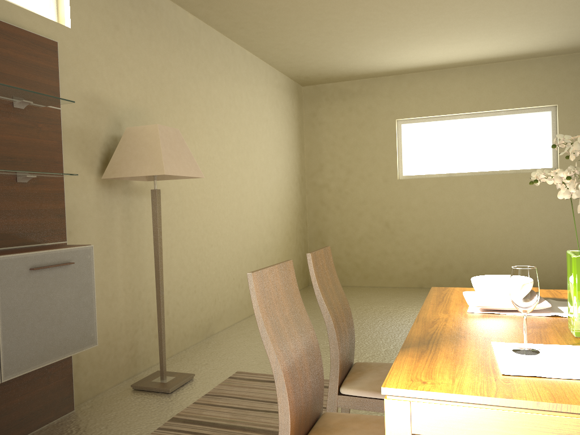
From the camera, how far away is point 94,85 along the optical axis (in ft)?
11.1

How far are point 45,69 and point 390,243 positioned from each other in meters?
5.24

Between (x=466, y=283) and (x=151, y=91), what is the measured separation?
4.88 m

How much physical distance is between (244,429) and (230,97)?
11.6 ft

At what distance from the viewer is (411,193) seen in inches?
277

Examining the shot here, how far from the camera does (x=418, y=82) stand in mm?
6938

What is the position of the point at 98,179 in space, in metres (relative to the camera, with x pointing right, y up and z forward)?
(-1.29, 0.26, 3.40)

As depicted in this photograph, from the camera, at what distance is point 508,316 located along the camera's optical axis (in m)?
1.80

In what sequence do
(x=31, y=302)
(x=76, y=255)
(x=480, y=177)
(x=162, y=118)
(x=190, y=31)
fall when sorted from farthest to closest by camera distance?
(x=480, y=177) > (x=190, y=31) > (x=162, y=118) > (x=76, y=255) > (x=31, y=302)

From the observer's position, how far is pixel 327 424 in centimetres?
168

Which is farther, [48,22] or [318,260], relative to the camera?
[48,22]

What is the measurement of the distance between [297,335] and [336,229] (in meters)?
5.79

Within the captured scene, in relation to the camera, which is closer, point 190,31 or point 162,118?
point 162,118

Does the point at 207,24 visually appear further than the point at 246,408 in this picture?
Yes

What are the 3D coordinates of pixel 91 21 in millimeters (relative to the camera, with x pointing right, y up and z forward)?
(-1334, 1315, 3374)

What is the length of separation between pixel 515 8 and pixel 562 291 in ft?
11.5

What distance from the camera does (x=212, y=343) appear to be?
4.53 meters

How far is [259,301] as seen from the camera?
59.5 inches

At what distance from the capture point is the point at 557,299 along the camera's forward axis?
207 centimetres

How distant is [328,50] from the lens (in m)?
5.82

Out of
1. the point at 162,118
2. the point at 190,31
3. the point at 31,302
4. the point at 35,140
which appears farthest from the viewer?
the point at 190,31

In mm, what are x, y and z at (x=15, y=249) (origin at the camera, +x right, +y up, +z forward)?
(-1436, -167, 2624)

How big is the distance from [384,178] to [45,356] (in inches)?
215
